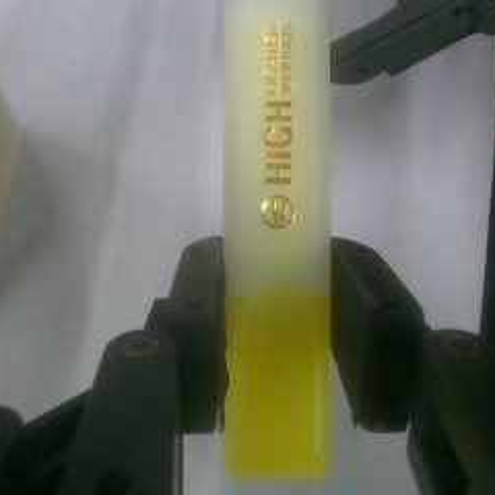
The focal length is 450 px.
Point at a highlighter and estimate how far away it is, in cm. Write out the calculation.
Pixel: (277, 38)
Edge pixels: (225, 239), (328, 239)
Apparent size = 328 - 225 = 103 px
True size ≈ 2.0 cm
Depth = focal length × true size / apparent size = 450 × 2.0 / 103 = 8.7 cm
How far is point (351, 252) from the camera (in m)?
0.093
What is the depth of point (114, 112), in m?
0.151
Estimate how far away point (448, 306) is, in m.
0.158
